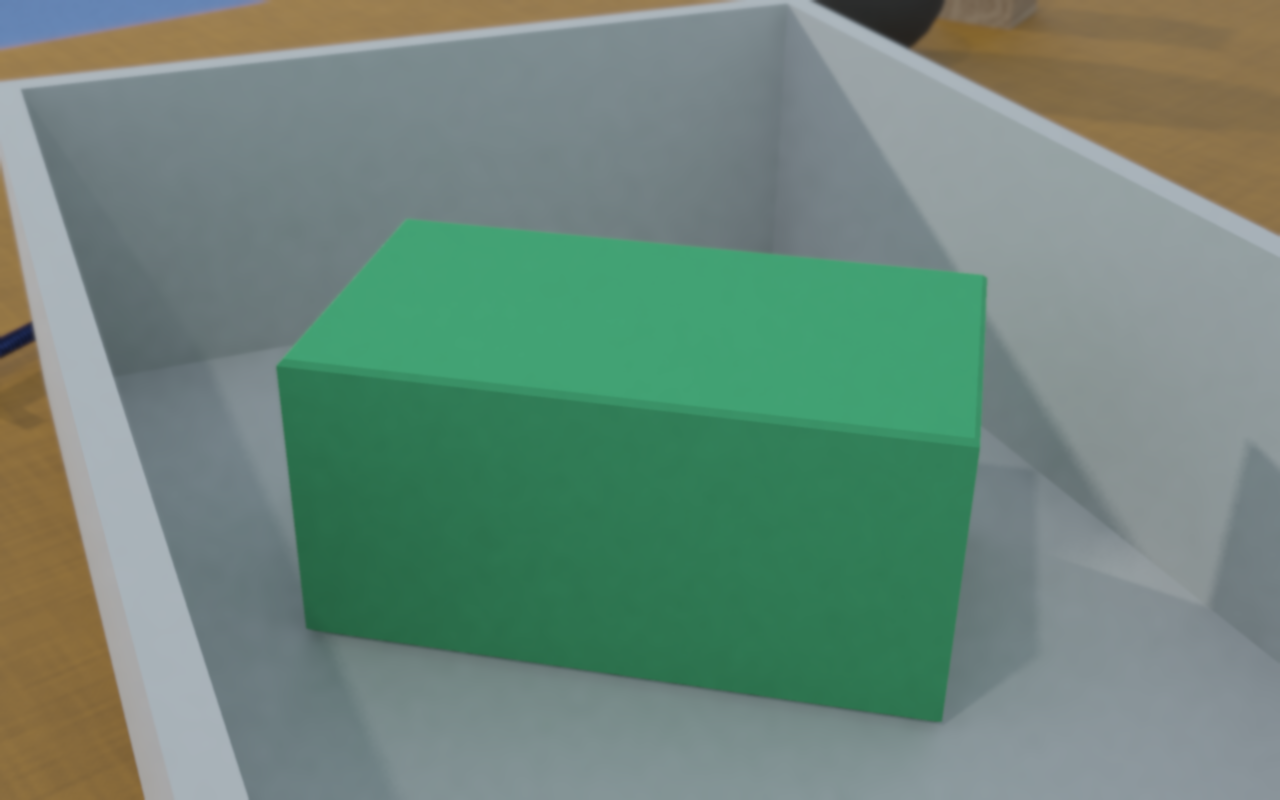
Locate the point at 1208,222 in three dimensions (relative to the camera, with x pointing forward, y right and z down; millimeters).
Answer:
(279, 102, -32)

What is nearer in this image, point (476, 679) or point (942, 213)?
point (476, 679)

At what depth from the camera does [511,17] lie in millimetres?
658

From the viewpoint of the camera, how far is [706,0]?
2.249 feet

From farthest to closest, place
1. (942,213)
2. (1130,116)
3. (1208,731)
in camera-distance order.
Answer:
(1130,116) > (942,213) > (1208,731)

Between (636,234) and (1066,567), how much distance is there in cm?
15.6

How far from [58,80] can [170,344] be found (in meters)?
0.068

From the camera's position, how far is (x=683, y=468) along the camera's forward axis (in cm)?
25.4

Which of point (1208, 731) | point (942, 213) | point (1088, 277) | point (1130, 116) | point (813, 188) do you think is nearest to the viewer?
point (1208, 731)

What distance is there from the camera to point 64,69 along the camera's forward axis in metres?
0.589

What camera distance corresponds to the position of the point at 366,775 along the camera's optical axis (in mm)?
256

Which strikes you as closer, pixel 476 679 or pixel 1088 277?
pixel 476 679

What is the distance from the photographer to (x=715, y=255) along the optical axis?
0.984 feet

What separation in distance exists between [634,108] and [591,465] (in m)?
0.164

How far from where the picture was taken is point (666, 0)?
685mm

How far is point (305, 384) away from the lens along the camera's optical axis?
0.261m

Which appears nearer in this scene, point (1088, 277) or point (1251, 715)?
point (1251, 715)

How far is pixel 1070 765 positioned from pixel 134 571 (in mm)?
157

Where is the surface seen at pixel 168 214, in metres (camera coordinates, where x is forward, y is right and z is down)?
(0.360, -0.109, -0.043)

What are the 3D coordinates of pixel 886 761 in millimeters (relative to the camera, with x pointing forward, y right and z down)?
(260, 41, 60)

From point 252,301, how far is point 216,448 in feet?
0.159

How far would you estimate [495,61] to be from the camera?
376 mm

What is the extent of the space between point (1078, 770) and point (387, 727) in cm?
11.6
